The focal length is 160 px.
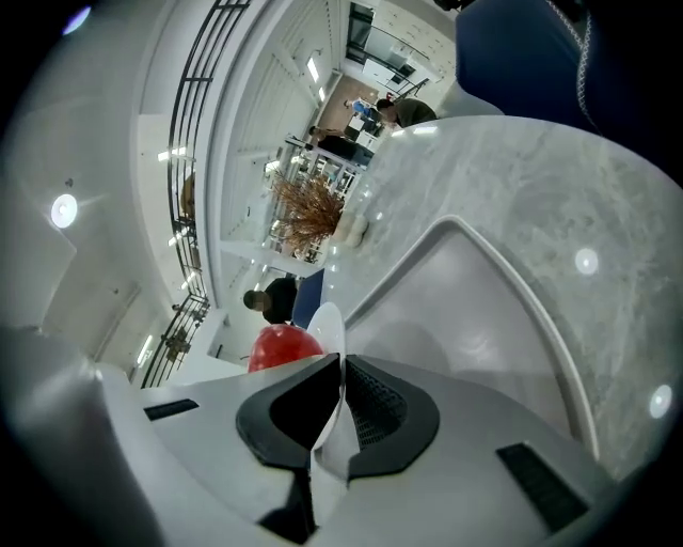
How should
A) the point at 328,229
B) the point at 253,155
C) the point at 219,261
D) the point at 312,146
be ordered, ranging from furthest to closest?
the point at 219,261 > the point at 253,155 > the point at 312,146 > the point at 328,229

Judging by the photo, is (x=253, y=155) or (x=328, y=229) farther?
(x=253, y=155)

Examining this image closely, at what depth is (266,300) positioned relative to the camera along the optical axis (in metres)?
1.357

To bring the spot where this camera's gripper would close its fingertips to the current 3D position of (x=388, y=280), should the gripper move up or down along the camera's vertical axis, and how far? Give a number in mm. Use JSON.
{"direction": "up", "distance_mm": 49}

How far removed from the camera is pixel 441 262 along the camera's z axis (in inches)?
6.08

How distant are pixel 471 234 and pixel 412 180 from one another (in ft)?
0.749

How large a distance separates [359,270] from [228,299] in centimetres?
505.5

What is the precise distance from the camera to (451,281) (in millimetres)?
138

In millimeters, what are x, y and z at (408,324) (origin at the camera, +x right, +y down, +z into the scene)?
(75, 54, 175)

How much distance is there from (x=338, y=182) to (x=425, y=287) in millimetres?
2391

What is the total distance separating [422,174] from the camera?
0.252 m

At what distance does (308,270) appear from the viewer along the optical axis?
3.047 m

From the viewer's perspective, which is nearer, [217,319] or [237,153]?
[237,153]

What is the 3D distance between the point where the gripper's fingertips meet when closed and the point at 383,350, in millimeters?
117

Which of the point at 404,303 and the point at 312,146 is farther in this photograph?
the point at 312,146

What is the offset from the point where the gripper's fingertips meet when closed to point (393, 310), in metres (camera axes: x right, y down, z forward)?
(0.073, -0.010, 0.099)

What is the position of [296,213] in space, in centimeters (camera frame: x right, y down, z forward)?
(-10.9, -14.9, 35.1)

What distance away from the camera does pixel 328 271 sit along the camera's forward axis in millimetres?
701

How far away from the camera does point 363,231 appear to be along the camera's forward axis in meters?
0.421

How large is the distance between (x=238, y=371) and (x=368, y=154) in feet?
13.643

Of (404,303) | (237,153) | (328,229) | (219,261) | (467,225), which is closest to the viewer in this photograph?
(467,225)

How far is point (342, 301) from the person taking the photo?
1.410 ft

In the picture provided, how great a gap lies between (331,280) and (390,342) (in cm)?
42.8

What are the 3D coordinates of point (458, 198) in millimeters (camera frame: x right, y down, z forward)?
(146, -101, 167)

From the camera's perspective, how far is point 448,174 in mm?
189

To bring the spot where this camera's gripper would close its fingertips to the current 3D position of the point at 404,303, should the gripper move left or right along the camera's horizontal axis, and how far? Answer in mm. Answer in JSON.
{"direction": "right", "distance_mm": 82}

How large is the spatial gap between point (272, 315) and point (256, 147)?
3425 millimetres
